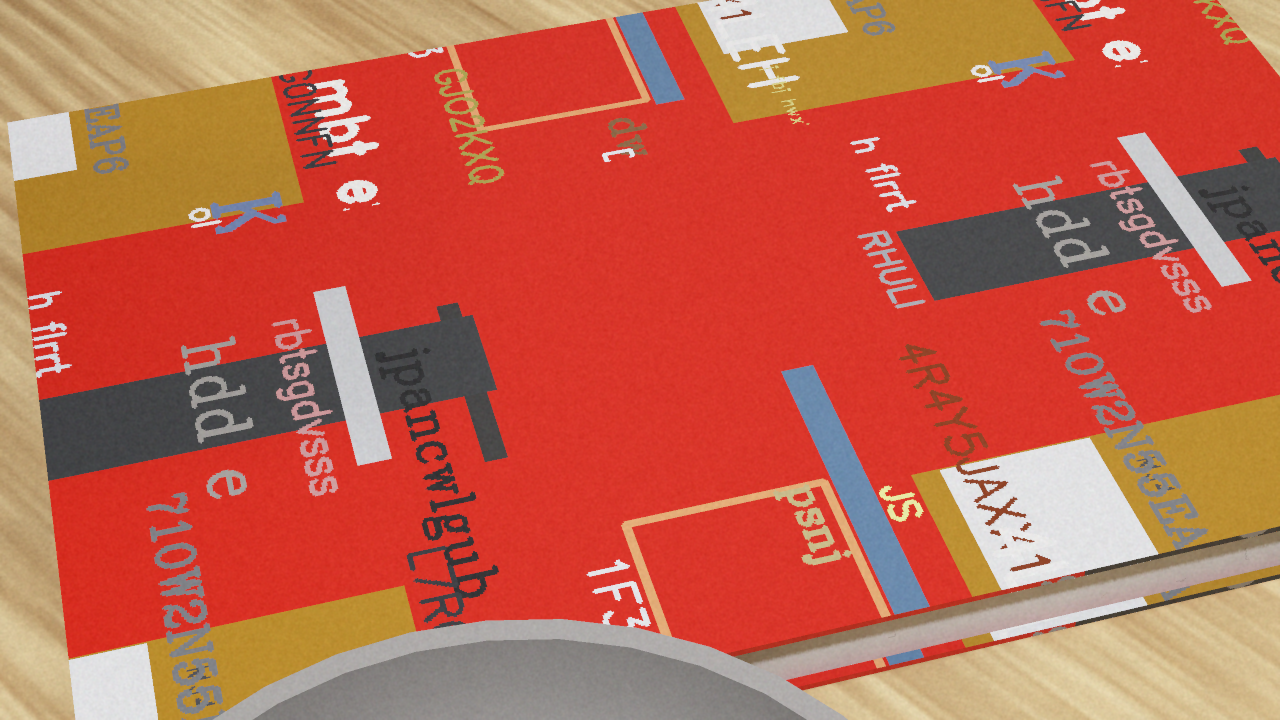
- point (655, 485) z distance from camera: 30.3 cm
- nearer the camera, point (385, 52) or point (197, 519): point (197, 519)
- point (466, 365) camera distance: 32.1 cm
